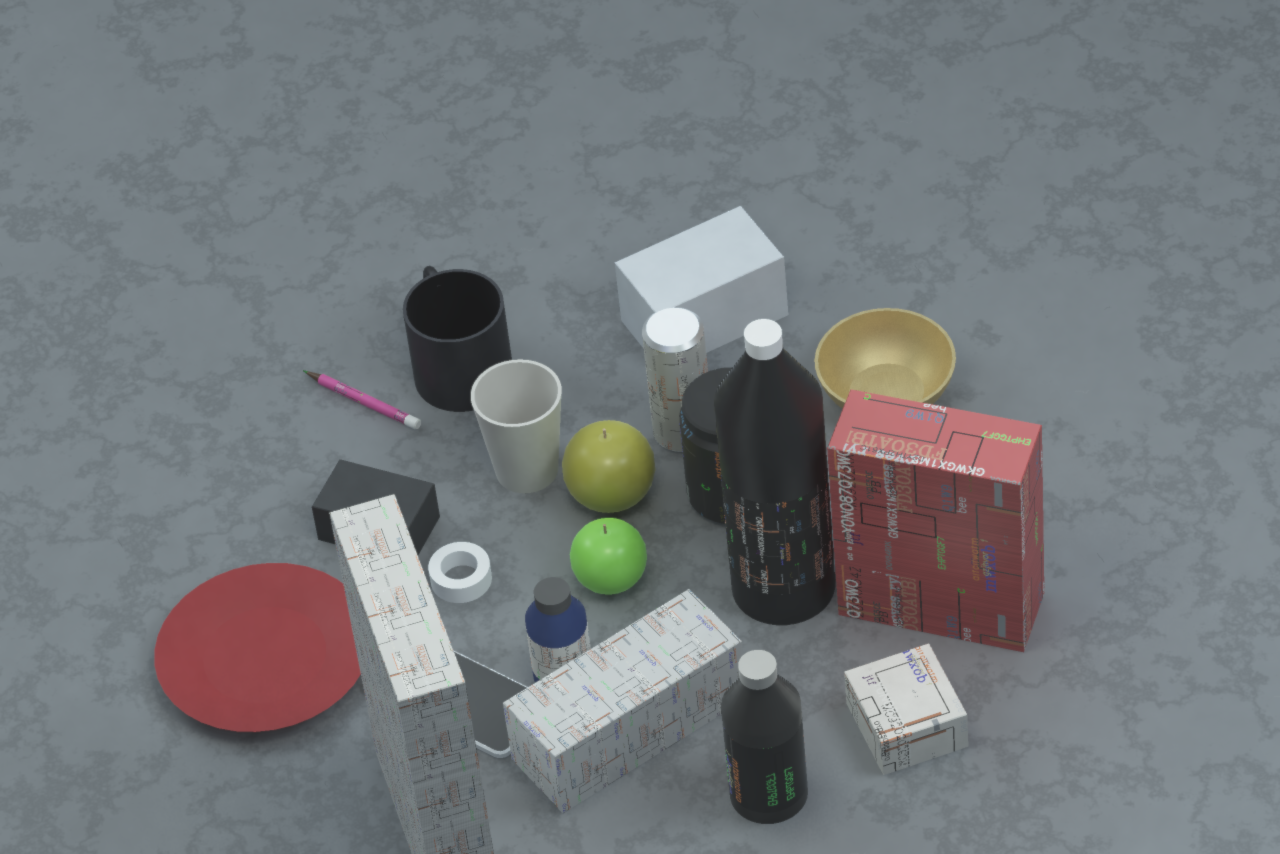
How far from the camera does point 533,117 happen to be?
418.6cm

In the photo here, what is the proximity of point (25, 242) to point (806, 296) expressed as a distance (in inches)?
28.74

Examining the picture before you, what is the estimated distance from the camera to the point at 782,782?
3.571 m

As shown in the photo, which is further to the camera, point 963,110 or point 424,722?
point 963,110

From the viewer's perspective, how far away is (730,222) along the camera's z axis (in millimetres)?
3965

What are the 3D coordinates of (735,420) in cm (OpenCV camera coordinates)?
(7.7, -0.5, 358.0)

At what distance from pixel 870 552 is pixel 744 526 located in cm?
10.6

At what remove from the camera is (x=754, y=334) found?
3546 millimetres

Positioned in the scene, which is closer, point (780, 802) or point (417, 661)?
point (417, 661)

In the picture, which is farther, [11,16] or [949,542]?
[11,16]

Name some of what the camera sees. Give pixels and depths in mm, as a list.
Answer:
- box (411, 684): 3339 mm

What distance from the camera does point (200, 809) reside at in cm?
366.2

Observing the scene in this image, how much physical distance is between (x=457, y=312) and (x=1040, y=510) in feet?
1.987

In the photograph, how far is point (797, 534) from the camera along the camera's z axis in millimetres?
3665

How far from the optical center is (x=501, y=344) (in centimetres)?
391.1

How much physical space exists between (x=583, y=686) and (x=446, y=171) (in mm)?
704

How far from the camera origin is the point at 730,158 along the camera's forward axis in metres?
4.129

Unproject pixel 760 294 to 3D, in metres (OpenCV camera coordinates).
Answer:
(0.107, -0.117, 3.949)
